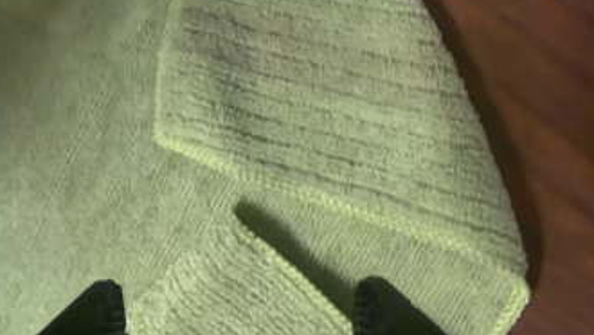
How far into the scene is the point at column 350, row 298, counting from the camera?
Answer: 8.4 in
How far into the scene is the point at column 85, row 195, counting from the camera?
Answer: 8.8 in
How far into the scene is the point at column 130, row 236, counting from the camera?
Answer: 8.8 in
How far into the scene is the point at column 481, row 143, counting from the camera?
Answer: 7.7 in
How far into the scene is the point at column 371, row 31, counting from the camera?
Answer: 7.8 in
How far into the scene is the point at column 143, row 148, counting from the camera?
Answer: 8.7 in
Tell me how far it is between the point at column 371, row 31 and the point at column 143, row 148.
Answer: 3.8 in
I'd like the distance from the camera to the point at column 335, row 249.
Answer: 8.4 in
